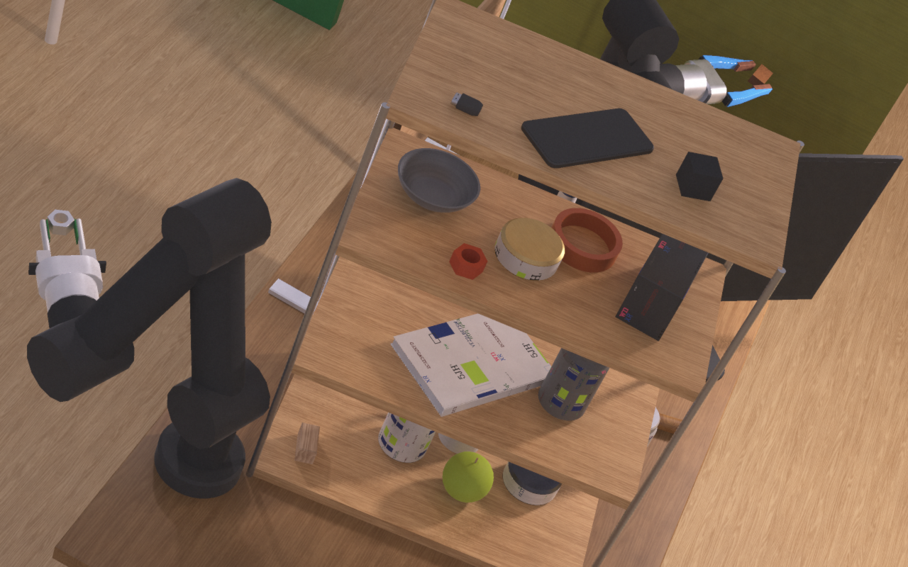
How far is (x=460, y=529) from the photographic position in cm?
244.3

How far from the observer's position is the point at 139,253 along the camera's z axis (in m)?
3.508

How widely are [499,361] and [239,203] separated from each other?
44.4 cm

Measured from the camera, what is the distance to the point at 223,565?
7.538 ft

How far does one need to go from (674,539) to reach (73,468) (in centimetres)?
118.2

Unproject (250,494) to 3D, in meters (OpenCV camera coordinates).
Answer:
(-0.283, 0.294, 2.394)

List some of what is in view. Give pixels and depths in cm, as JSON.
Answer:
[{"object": "can", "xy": [529, 249], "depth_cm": 215.4}, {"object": "jar", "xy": [570, 385], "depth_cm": 228.3}]

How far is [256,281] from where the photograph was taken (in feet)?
11.668

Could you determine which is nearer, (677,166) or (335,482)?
(677,166)

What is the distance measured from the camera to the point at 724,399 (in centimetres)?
282.9

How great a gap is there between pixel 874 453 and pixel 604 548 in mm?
1611

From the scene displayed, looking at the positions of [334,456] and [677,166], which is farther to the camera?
[334,456]

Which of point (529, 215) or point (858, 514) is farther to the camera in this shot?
point (858, 514)

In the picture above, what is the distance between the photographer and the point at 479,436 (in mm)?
2268

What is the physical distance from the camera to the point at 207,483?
7.679 feet

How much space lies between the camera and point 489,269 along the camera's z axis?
2.158m

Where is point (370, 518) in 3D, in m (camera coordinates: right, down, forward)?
(-0.117, 0.330, 2.416)

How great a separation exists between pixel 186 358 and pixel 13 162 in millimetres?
605
